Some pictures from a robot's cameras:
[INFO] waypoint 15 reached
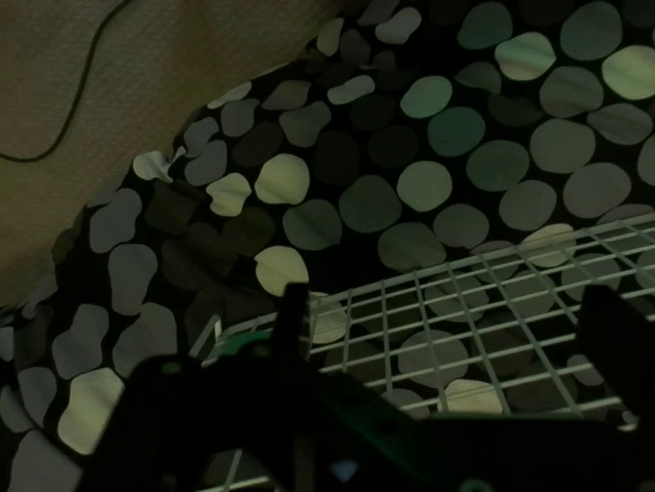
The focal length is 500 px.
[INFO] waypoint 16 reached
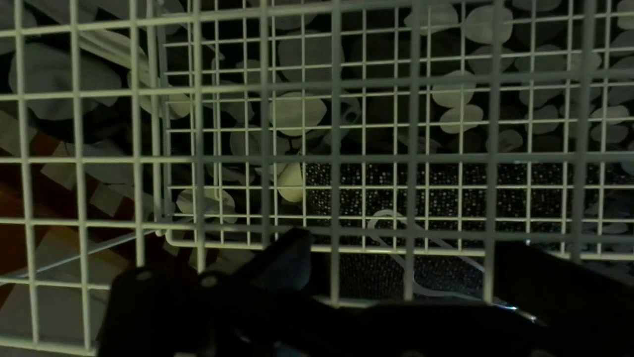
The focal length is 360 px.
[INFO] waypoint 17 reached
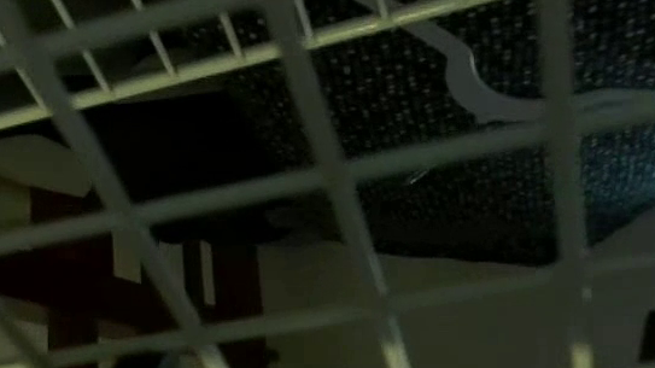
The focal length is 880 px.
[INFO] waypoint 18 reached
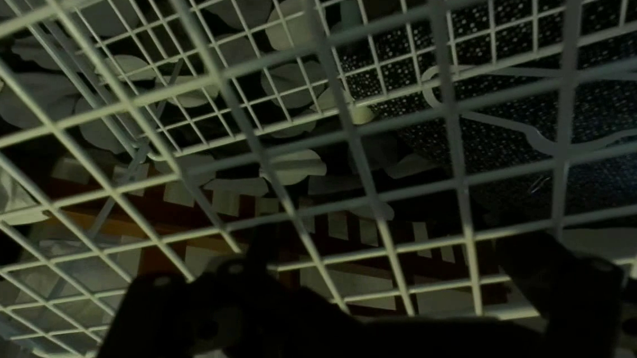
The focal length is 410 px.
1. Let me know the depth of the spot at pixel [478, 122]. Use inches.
Depth: 21.9 inches.
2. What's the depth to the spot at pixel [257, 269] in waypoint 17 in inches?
53.6 inches from the camera.
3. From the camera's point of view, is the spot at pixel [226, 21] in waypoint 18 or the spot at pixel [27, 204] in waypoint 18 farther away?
Probably the spot at pixel [27, 204] in waypoint 18.
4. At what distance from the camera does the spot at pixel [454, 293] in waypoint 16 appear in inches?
Approximately 26.7 inches.
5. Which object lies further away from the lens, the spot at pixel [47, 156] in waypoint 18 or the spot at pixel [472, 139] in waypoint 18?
The spot at pixel [47, 156] in waypoint 18 is the more distant one.
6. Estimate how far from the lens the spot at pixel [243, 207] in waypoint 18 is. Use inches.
About 36.1 inches.
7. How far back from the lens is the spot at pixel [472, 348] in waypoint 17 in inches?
I'd say 45.0 inches.
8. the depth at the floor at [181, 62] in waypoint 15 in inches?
I'd say 43.1 inches.
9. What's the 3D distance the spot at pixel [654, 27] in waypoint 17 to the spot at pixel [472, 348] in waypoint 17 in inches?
They're about 26.2 inches apart.
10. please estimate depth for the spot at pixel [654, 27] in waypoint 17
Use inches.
Approximately 21.7 inches.
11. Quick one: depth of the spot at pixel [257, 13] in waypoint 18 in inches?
Maybe 21.2 inches.
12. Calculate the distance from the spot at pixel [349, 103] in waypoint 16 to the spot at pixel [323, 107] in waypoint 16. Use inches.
The distance is about 1.5 inches.
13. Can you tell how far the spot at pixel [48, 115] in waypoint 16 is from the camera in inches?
It's roughly 18.8 inches from the lens.
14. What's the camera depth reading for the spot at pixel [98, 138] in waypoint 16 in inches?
Around 20.4 inches.
